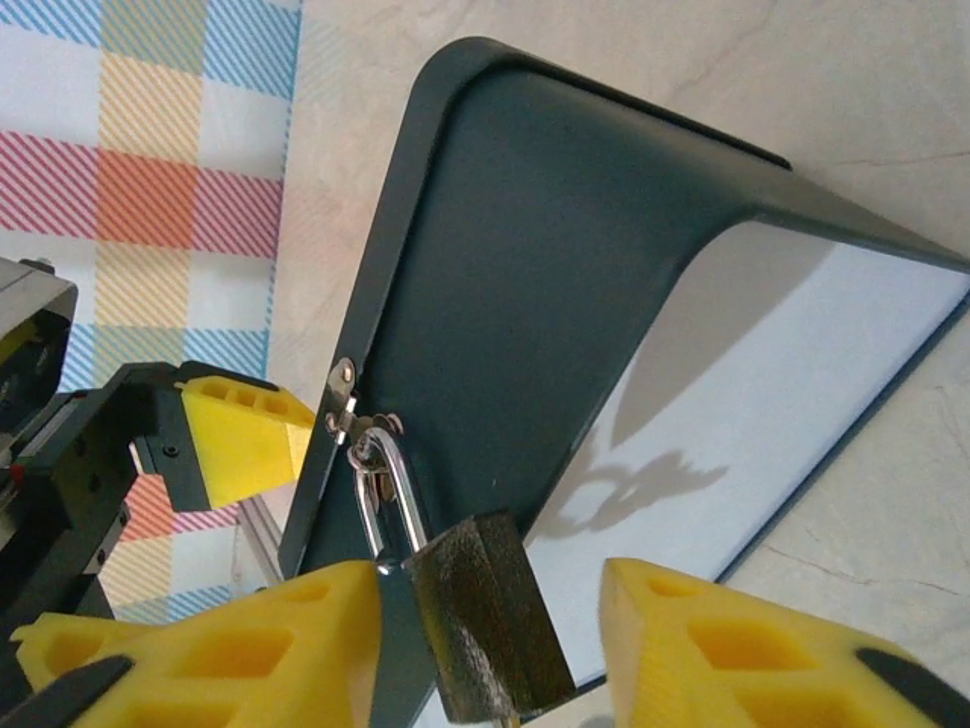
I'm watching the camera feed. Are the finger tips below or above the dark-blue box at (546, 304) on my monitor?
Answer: below
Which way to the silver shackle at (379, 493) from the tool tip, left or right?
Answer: left
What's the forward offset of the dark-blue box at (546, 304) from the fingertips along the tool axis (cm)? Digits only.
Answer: 2.3
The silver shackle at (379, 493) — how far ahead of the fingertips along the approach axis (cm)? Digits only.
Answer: 4.0
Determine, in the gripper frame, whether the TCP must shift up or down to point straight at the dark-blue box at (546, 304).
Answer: up
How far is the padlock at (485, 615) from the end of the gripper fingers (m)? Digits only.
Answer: 0.004
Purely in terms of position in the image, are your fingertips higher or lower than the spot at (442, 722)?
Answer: higher
